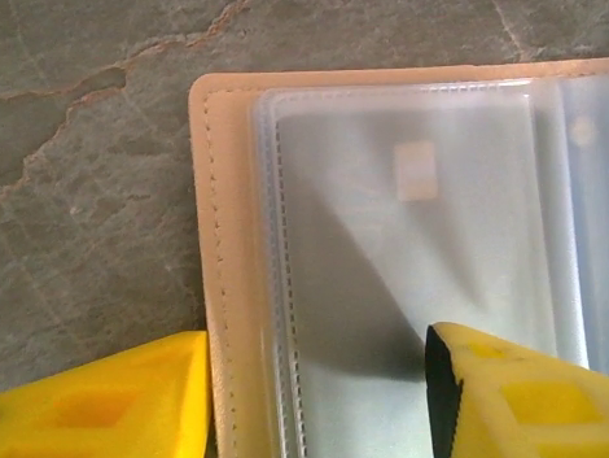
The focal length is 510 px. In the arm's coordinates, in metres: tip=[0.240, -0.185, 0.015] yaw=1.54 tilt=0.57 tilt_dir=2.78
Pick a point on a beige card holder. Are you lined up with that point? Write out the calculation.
Beige card holder: at (223, 99)
Where the gripper would land: (320, 350)
Error right in the picture ≈ -0.018 m
Error up in the picture ≈ 0.047 m
Picture right, in the arm's axes = (cos(yaw), sin(yaw)) = (cos(1.54), sin(1.54)) = (0.031, 1.000)
Picture up, in the arm's axes = (-sin(yaw), cos(yaw)) = (-1.000, 0.031)
Move = error right × picture right + error up × picture up = -0.018 × (0.031, 1.000) + 0.047 × (-1.000, 0.031) = (-0.048, -0.017) m
Target = tip + move = (0.240, -0.185) + (-0.048, -0.017) = (0.192, -0.202) m
Distance to move = √((-0.048)² + (-0.017)²) = 0.051 m
Lined up (within 0.02 m)? 0.051 ≥ 0.02, so no
